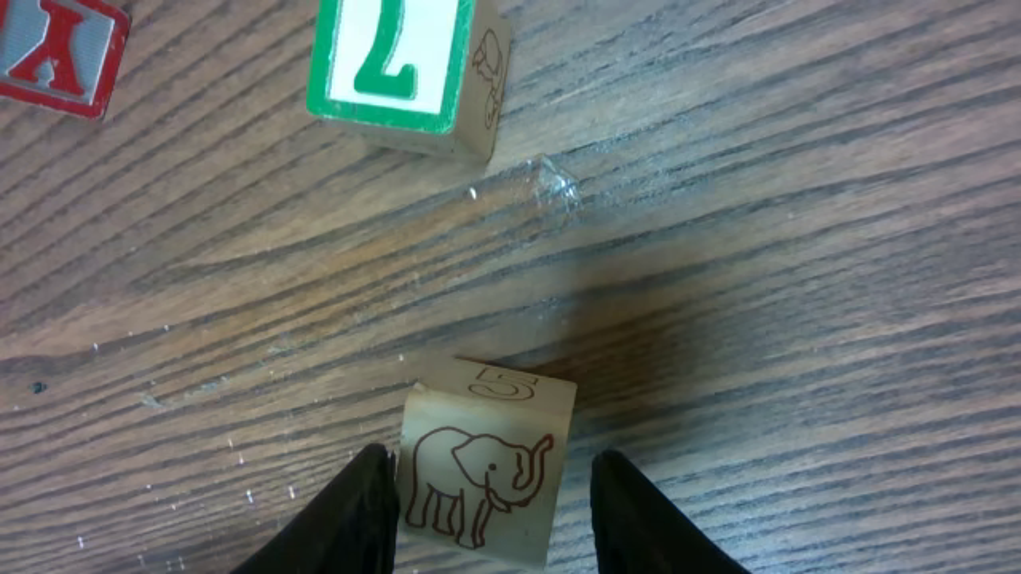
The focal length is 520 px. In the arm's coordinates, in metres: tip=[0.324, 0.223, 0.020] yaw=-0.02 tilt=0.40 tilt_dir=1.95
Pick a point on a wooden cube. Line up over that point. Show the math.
Wooden cube: pixel (487, 413)
Going straight down, the gripper lands at: (504, 474)
Gap right in the image ~ -0.002 m
Gap up in the image ~ 0.013 m
Image right, in the arm's axes = (cos(yaw), sin(yaw)) = (cos(-0.02), sin(-0.02)) = (1.000, -0.020)
Image up, in the arm's axes = (-sin(yaw), cos(yaw)) = (0.020, 1.000)
Move = gap right * image right + gap up * image up = -0.002 * (1.000, -0.020) + 0.013 * (0.020, 1.000) = (-0.002, 0.013) m
New position = tip + move = (0.324, 0.223) + (-0.002, 0.013) = (0.322, 0.236) m
Distance to move = sqrt((-0.002)**2 + 0.013**2) = 0.013 m
Lined up already (within 0.02 m)? 0.013 < 0.02, so yes
